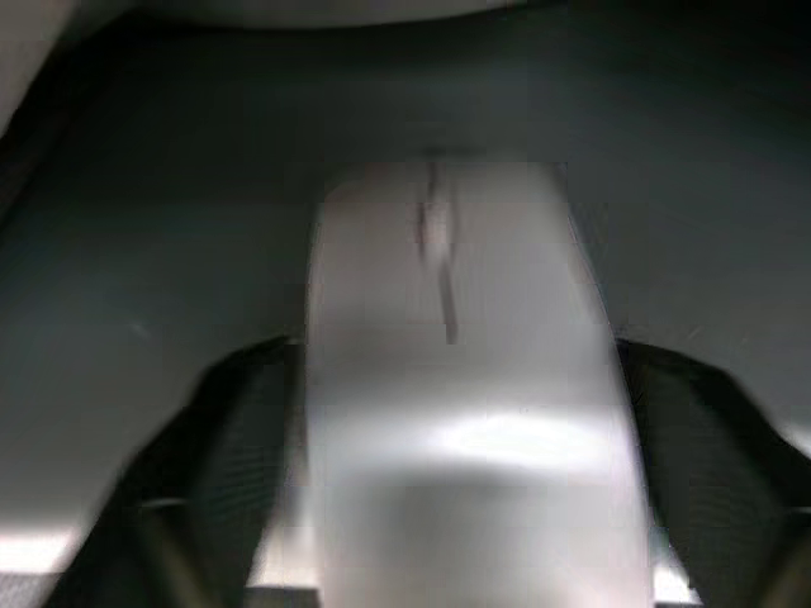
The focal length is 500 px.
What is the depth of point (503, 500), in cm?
7.6
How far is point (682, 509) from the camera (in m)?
0.08
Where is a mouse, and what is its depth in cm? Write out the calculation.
Location: (477, 471)
Edges: (305, 396), (620, 378)
Span in pixels = sqrt((620 - 305)^2 + (396 - 378)^2) = 316 px
True span: about 5.3 cm
Depth = focal length * true span / span in pixels = 500 * 5.3 / 316 = 8.4 cm
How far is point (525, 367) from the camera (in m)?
0.08
